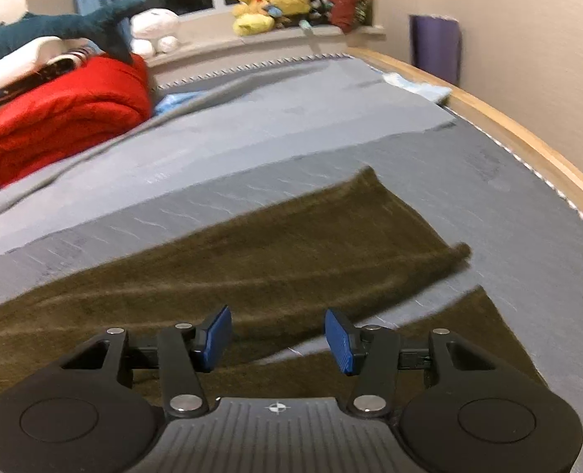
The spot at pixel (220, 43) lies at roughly 1.075 m from the camera.
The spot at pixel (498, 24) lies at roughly 0.718 m from the camera.
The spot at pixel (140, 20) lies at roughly 0.967 m from the camera.
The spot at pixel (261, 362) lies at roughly 0.296 m from the camera.
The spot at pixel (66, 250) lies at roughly 0.460 m from the camera.
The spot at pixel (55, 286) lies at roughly 0.378 m from the camera.
